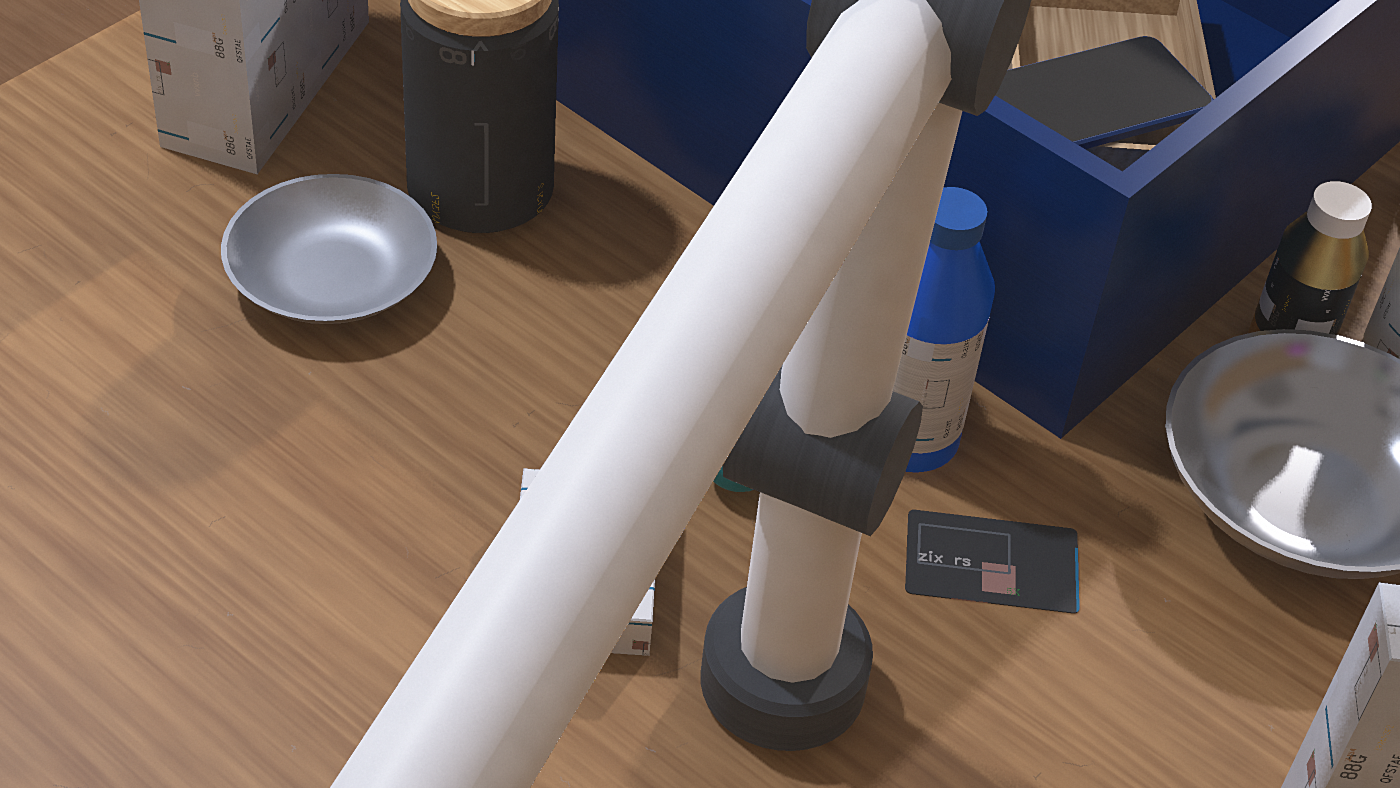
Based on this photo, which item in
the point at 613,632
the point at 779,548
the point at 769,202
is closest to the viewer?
the point at 613,632

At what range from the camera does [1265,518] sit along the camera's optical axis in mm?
1122

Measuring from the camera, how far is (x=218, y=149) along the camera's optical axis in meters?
1.247

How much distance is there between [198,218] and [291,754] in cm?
36.3

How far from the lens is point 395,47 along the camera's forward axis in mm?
1339

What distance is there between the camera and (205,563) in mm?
1060

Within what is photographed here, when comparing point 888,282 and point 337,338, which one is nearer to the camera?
point 888,282

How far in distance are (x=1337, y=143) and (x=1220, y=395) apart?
7.38 inches

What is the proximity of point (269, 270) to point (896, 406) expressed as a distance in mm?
445

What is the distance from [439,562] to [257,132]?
307 millimetres

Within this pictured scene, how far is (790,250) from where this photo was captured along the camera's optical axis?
2.248 ft

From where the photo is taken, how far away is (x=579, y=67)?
1282 mm

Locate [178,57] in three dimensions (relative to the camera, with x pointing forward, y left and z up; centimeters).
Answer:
(120.6, 28.6, 18.5)

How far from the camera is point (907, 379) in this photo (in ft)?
3.559

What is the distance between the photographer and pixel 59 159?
1.249m

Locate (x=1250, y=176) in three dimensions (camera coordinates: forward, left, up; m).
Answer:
(1.155, -0.289, 0.114)

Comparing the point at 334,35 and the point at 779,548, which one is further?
the point at 334,35

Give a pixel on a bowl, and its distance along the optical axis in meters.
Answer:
[329, 248], 1.209 meters
